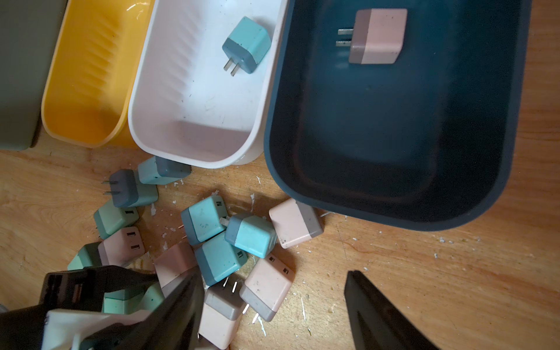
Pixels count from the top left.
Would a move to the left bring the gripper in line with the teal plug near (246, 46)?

yes

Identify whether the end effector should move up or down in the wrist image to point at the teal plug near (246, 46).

up

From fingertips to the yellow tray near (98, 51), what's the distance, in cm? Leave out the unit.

42.4

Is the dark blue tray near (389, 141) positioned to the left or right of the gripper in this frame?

right

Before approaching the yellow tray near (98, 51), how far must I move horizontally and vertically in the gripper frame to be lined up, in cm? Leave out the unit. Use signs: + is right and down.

-28.5, -10.7

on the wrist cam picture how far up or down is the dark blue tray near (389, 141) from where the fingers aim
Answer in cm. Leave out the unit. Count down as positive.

-2.4

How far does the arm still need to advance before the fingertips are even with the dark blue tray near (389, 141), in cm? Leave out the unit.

12.9

